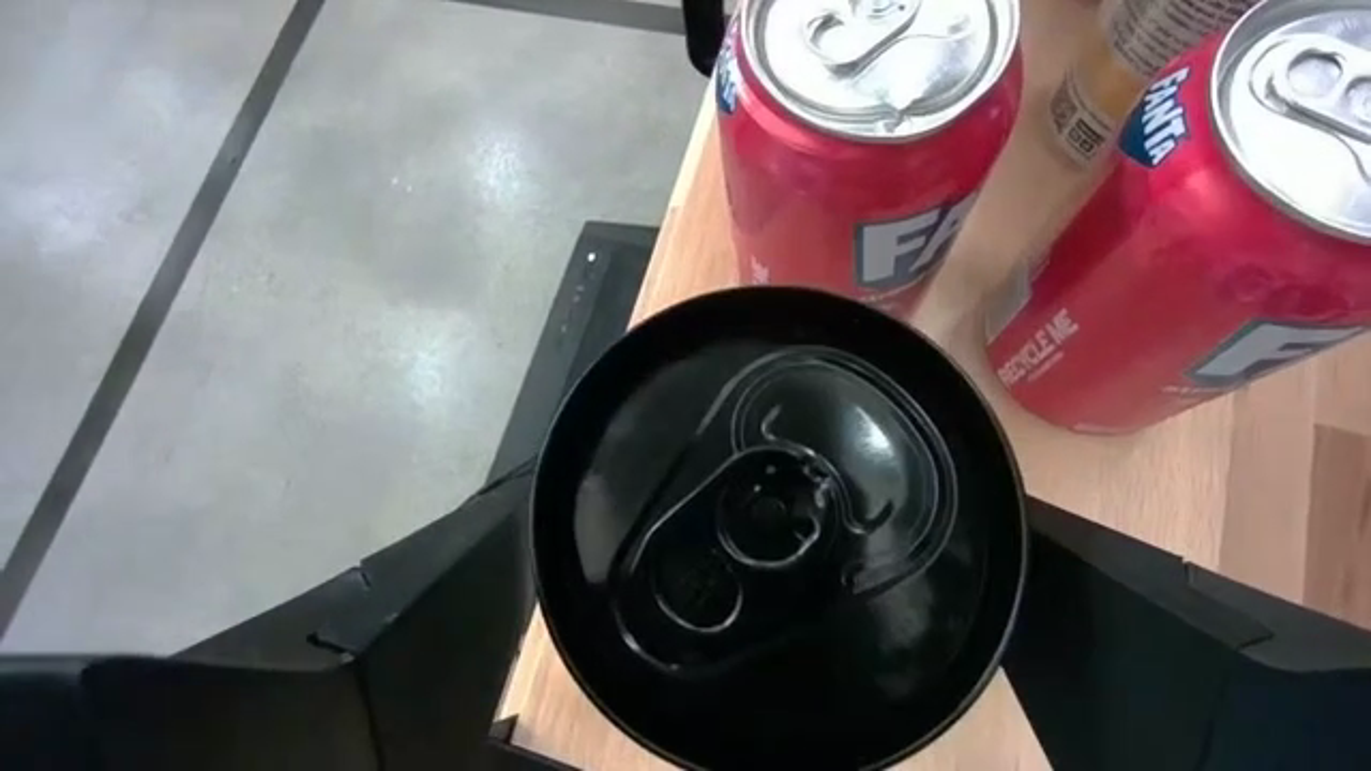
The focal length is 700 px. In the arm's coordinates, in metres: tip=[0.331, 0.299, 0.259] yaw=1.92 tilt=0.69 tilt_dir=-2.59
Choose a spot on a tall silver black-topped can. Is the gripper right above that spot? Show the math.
Tall silver black-topped can: at (774, 525)
Spot straight below the gripper: (754, 512)
Error right in the picture ≈ 0.004 m
Error up in the picture ≈ -0.005 m
Picture right, in the arm's axes = (cos(yaw), sin(yaw)) = (cos(1.92), sin(1.92)) = (-0.342, 0.940)
Picture up, in the arm's axes = (-sin(yaw), cos(yaw)) = (-0.940, -0.342)
Move = error right × picture right + error up × picture up = 0.004 × (-0.342, 0.940) + (-0.005) × (-0.940, -0.342) = (0.003, 0.005) m
Goal = tip + move = (0.331, 0.299) + (0.003, 0.005) = (0.334, 0.304) m
Distance to move = √(0.003² + 0.005²) = 0.006 m
Lined up (within 0.02 m)? 0.006 < 0.02, so yes
